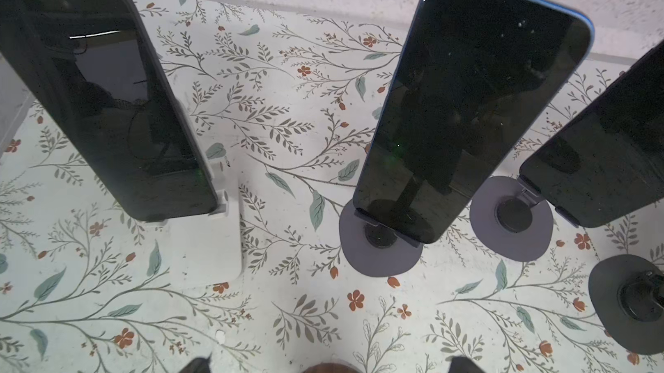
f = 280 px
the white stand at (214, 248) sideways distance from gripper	left by 11.2 cm
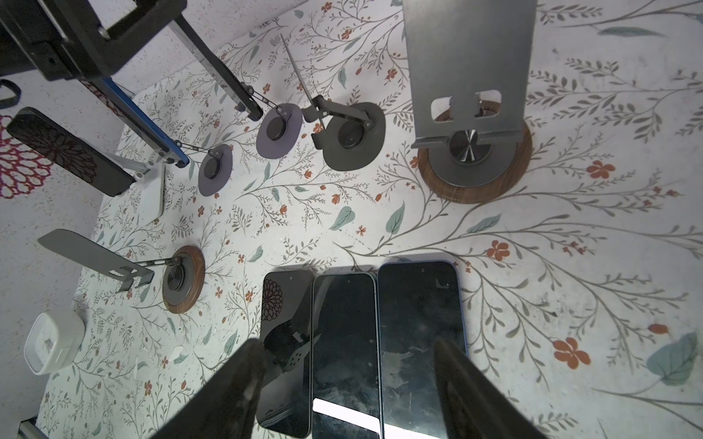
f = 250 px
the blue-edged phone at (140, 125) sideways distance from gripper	left by 25.9 cm
